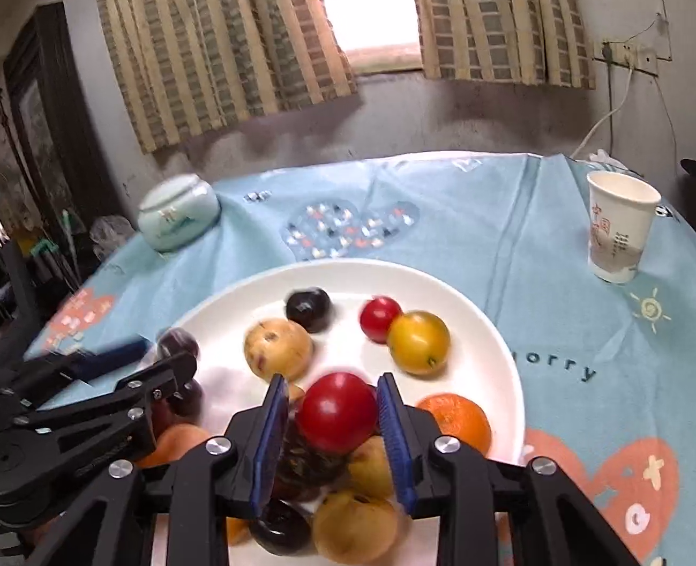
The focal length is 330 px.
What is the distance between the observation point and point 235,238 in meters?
0.418

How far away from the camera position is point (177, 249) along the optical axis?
1.500 feet

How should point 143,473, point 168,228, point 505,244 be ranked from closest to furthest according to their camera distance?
point 143,473 < point 505,244 < point 168,228

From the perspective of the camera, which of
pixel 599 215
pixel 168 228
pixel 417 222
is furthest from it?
pixel 168 228

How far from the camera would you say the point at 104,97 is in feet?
3.290

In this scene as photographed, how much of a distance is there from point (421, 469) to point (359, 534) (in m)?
0.067

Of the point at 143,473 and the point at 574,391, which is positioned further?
the point at 574,391

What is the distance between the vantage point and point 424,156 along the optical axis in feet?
1.641

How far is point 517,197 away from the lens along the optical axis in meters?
0.361

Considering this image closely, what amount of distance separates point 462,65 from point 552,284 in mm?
709

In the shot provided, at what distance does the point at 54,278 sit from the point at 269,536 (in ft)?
9.822

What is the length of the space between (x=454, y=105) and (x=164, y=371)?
96.0cm

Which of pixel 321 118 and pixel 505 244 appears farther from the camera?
pixel 321 118

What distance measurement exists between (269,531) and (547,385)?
0.181m

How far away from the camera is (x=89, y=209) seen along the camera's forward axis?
1194 mm

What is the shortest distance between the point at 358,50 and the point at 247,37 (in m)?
0.323

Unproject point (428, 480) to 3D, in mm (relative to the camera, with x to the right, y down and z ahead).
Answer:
(19, 46, 66)

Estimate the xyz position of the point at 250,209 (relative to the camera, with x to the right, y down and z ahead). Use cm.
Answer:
(-14.2, -10.9, 46.2)

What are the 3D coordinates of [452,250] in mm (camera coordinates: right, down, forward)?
(99, -31, 302)

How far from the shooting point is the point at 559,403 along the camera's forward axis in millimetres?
163

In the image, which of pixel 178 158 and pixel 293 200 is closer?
pixel 293 200

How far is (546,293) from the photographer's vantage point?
9.20 inches

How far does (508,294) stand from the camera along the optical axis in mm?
242
